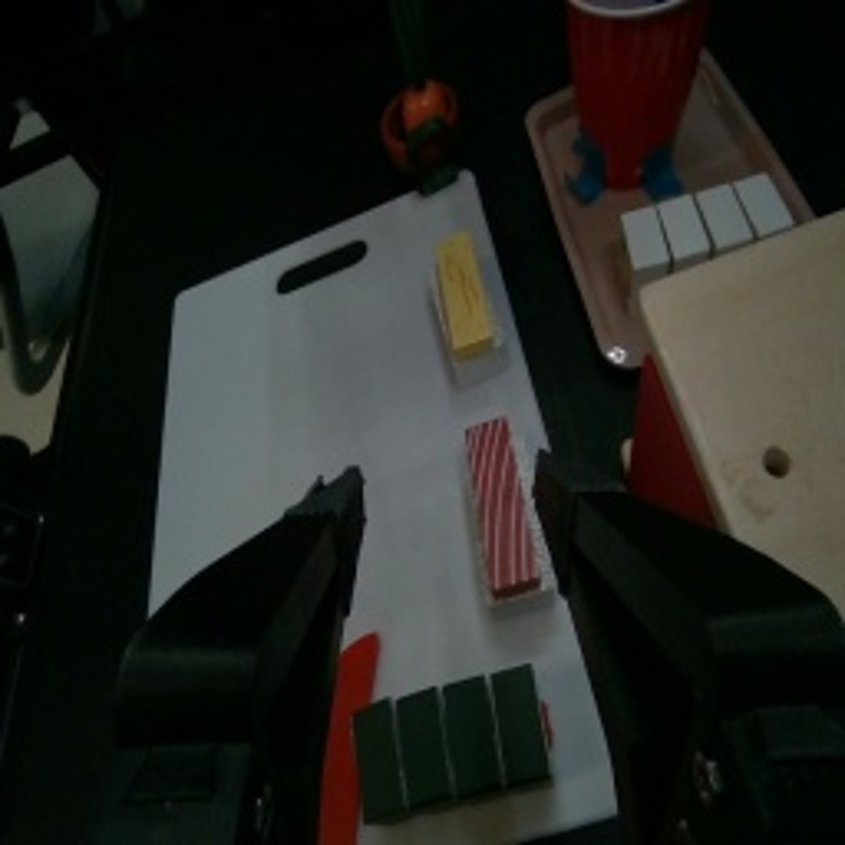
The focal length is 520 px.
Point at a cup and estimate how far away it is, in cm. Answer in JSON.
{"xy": [628, 74], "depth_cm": 32.9}
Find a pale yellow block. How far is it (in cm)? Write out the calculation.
Position in the image: (467, 298)
Endpoints: (450, 238), (473, 354)
Apparent size = sqrt((473 - 450)^2 + (354 - 238)^2) = 118 px
True size ≈ 7.5 cm
Depth = focal length * true size / apparent size = 520 * 7.5 / 118 = 33.1 cm
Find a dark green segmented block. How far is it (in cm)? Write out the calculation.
Position in the image: (460, 737)
Endpoints: (446, 740), (492, 735)
Apparent size = sqrt((492 - 446)^2 + (740 - 735)^2) = 46 px
True size ≈ 2.0 cm
Depth = focal length * true size / apparent size = 520 * 2.0 / 46 = 22.6 cm
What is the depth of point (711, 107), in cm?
40.1
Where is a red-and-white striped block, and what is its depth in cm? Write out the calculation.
Position in the image: (500, 503)
Endpoints: (476, 513), (522, 505)
Apparent size = sqrt((522 - 476)^2 + (513 - 505)^2) = 47 px
True size ≈ 2.4 cm
Depth = focal length * true size / apparent size = 520 * 2.4 / 47 = 26.6 cm
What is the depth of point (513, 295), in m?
0.38
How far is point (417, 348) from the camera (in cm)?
37.4
